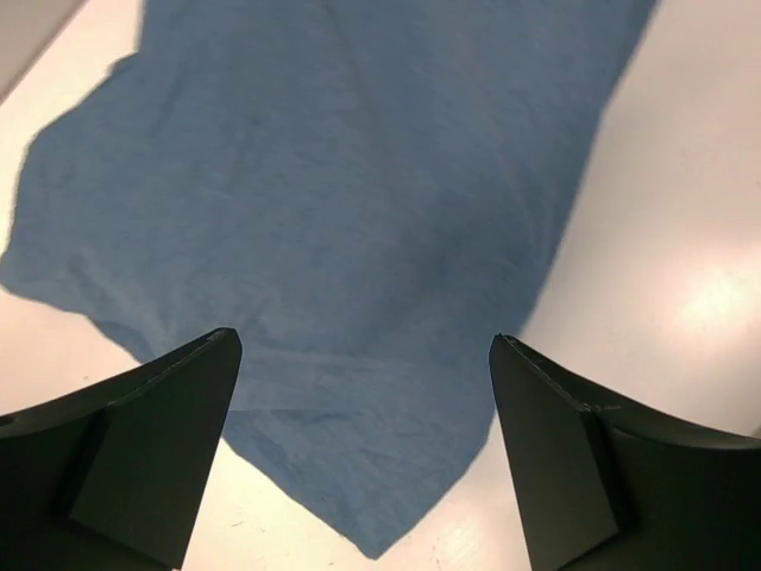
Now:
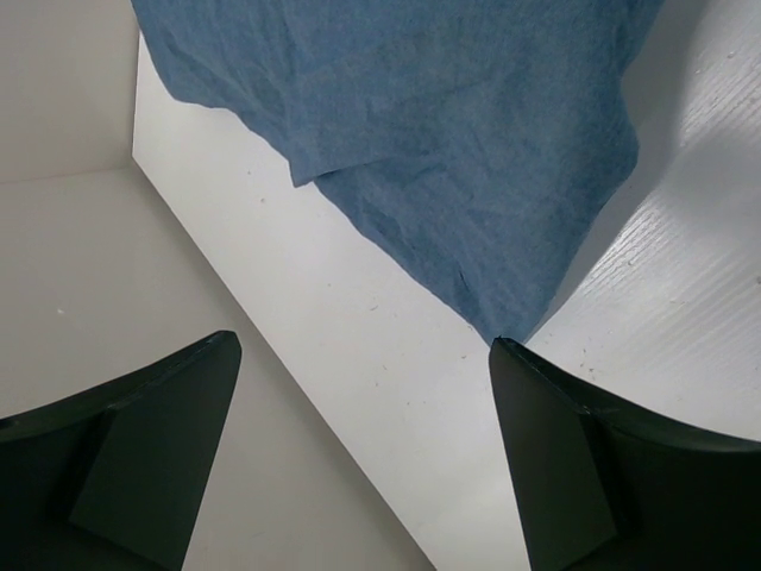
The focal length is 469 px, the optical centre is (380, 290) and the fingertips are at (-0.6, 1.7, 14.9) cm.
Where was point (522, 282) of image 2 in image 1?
[405, 506]
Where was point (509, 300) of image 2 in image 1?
[390, 518]
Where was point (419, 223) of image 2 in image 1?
[309, 452]
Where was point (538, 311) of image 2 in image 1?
[411, 526]
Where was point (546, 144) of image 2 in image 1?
[451, 431]
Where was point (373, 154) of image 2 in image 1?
[297, 405]
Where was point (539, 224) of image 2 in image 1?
[432, 472]
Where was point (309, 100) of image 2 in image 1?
[259, 363]
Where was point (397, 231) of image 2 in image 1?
[283, 457]
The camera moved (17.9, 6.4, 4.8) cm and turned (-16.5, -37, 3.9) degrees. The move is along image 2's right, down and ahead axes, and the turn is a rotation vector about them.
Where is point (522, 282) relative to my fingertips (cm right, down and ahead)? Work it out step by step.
Same point in image 1: (405, 506)
Lens distortion: small
Without the rotation = (405, 506) rotated by (16.5, 37, -3.9) degrees = (768, 378)
Parallax in x = 768 − 522 = 246 px
Pixels from centre = 768 − 380 = 388 px
Depth = (focal length × move right − pixels from centre × move ahead) / parallax = (469 × 17.9 − 388 × 4.8) / 246 = (8395.1 − 1862.4) / 246 = 6532.7 / 246 = 26.6 cm
Right of the camera = (x − centre x) × depth / focal length = (522 − 380) × 26.6 / 469 = 8.1 cm
Down from the camera = (y − centre y) × depth / focal length = (282 − 290) × 26.6 / 469 = -0.5 cm
From the fingertips = (right, down, depth) − fingertips = (8.1, -0.5, 26.6) − (-0.6, 1.7, 14.9) = (8.7, -2.2, 11.7) cm
Between the fingers? no
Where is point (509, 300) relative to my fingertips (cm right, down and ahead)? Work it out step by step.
Same point in image 1: (390, 518)
Lens distortion: small
Without the rotation = (390, 518) rotated by (16.5, 37, -3.9) degrees = (745, 388)
Parallax in x = 745 − 509 = 236 px
Pixels from centre = 745 − 380 = 365 px
Depth = (focal length × move right − pixels from centre × move ahead) / parallax = (469 × 17.9 − 365 × 4.8) / 236 = (8395.1 − 1752) / 236 = 6643.1 / 236 = 28.1 cm
Right of the camera = (x − centre x) × depth / focal length = (509 − 380) × 28.1 / 469 = 7.7 cm
Down from the camera = (y − centre y) × depth / focal length = (300 − 290) × 28.1 / 469 = 0.6 cm
From the fingertips = (right, down, depth) − fingertips = (7.7, 0.6, 28.1) − (-0.6, 1.7, 14.9) = (8.3, -1.1, 13.2) cm
Between the fingers? no
